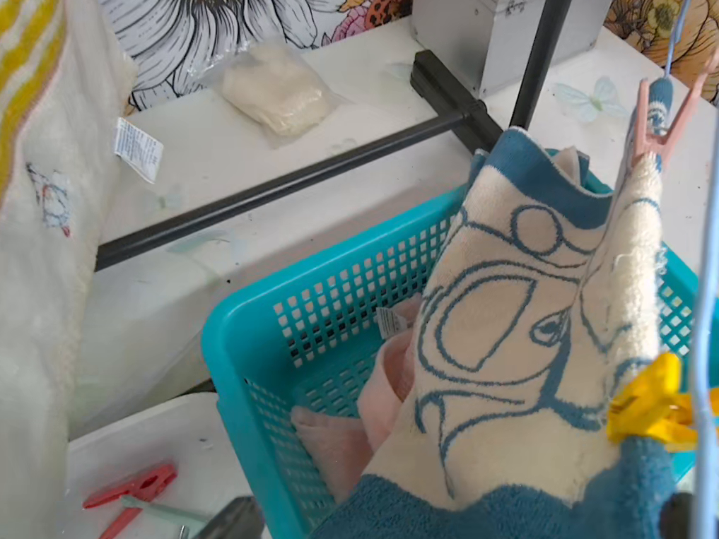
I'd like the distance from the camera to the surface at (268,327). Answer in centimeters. 37.5 cm
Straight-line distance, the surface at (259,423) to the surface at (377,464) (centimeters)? 9.0 cm
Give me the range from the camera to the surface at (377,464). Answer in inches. 10.1 in
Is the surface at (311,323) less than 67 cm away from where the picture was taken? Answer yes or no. yes
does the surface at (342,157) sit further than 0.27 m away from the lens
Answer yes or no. yes
